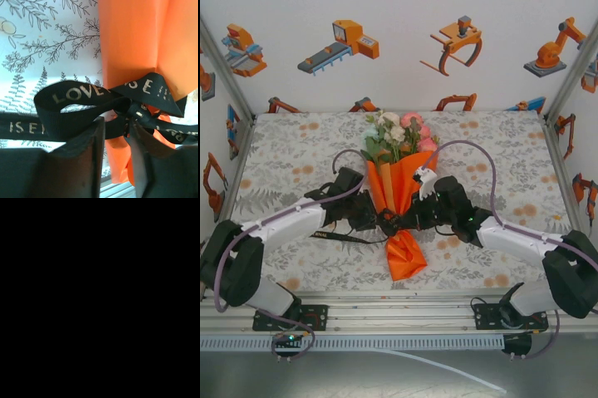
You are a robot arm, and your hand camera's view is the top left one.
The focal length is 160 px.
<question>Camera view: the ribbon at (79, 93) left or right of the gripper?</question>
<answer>Confirmed: left.</answer>
